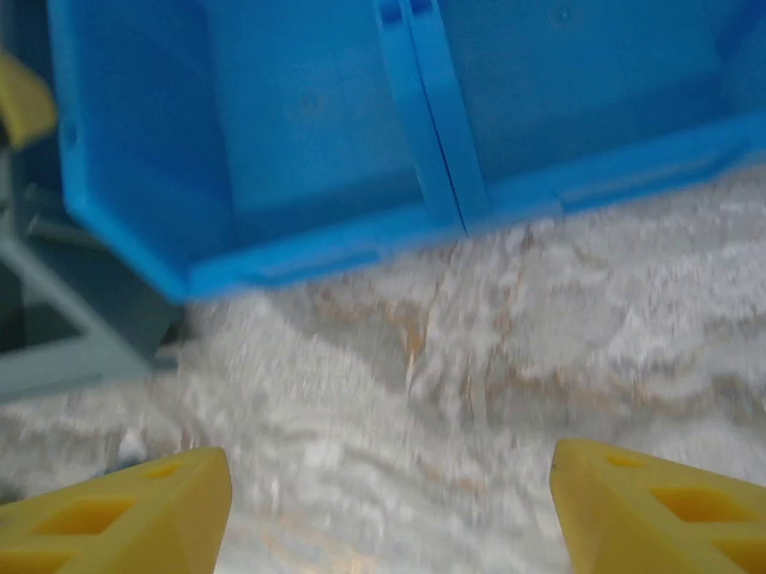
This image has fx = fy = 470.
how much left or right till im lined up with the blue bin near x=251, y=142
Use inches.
left: 3.3
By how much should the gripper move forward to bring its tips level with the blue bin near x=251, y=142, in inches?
9.3
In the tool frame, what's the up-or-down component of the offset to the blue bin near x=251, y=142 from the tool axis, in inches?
up: 1.1
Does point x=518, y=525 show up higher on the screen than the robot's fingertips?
no
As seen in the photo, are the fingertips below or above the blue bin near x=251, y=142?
below
